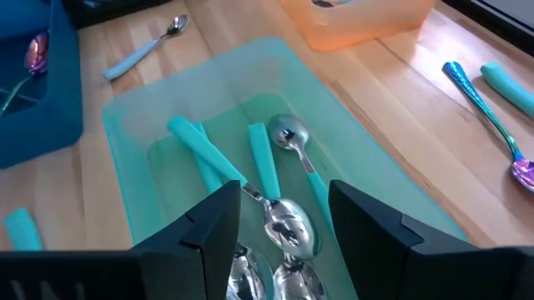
For a narrow frame that holds only half the photo, left or right, which half should go in so the patterned teal handle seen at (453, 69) is excluded?
a) left
b) right
=> a)
Suppose the image is mirrored across its vertical midline. Is the patterned teal handle then right or left of centre?
a) right
b) left
=> b)
